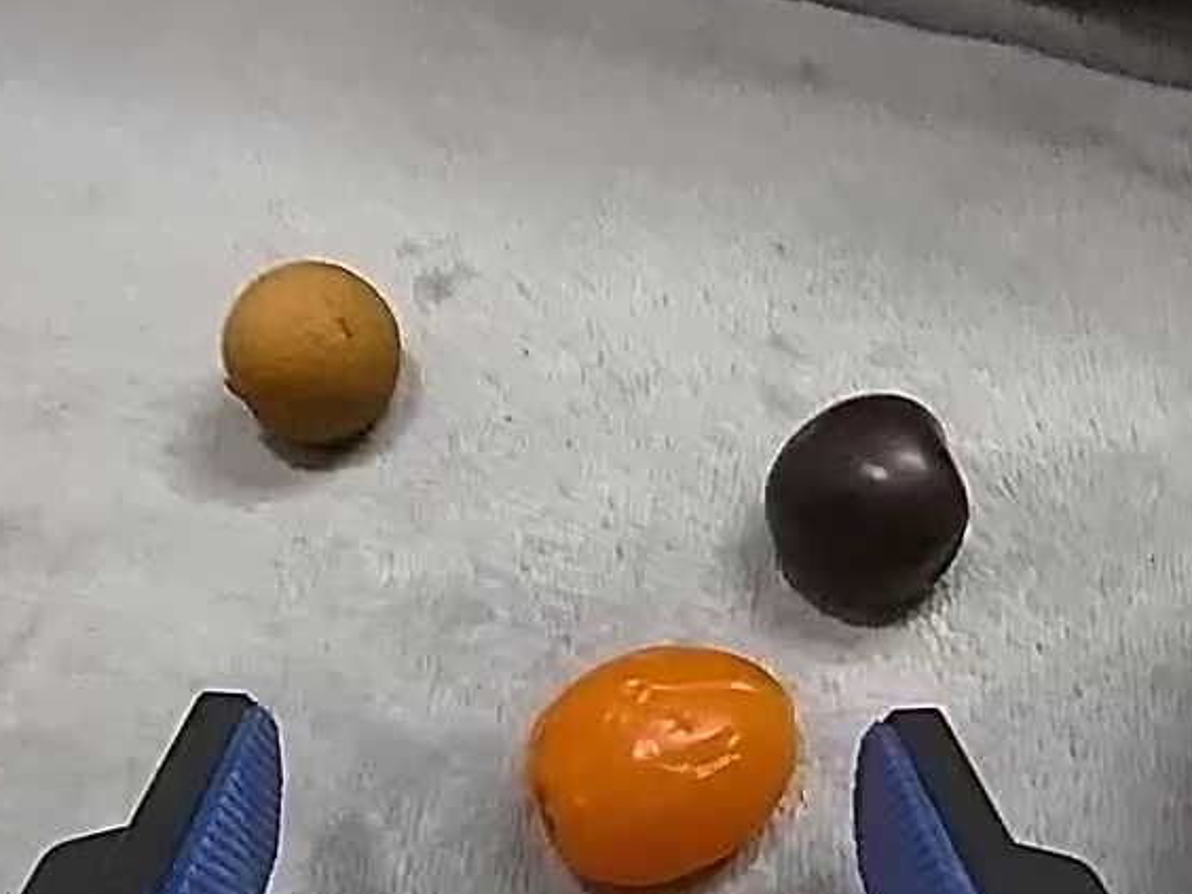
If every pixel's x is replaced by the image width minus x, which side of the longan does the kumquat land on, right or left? left
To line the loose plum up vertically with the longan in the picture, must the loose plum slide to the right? no
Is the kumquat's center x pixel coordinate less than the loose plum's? yes
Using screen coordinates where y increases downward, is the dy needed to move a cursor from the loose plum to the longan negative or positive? negative
